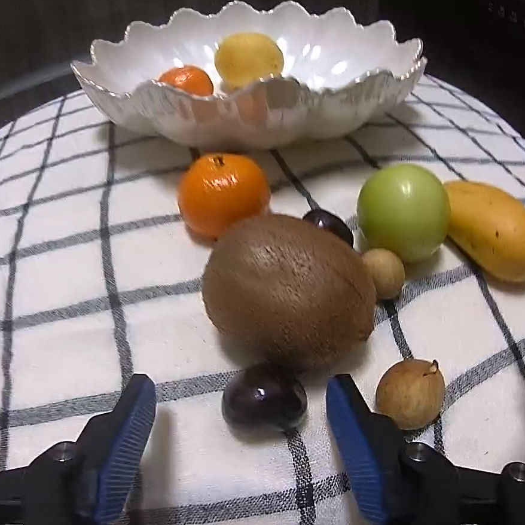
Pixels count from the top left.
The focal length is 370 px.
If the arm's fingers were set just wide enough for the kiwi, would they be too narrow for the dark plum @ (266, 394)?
no
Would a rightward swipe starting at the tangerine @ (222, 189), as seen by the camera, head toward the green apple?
yes
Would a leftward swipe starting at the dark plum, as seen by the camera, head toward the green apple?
no
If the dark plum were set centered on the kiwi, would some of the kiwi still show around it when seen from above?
yes
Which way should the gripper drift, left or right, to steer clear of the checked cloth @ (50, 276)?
right
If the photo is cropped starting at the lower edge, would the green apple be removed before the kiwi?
no
